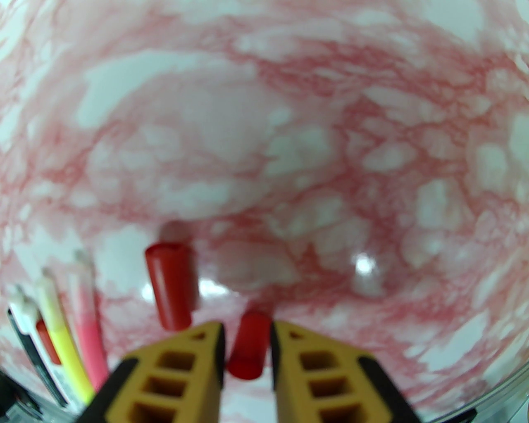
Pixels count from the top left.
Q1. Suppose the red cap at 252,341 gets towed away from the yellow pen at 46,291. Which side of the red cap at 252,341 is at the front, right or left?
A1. right

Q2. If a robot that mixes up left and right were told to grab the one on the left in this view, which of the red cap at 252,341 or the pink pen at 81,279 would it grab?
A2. the red cap

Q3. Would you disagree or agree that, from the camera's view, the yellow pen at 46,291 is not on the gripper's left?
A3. disagree

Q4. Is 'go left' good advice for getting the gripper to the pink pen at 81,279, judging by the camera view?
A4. yes

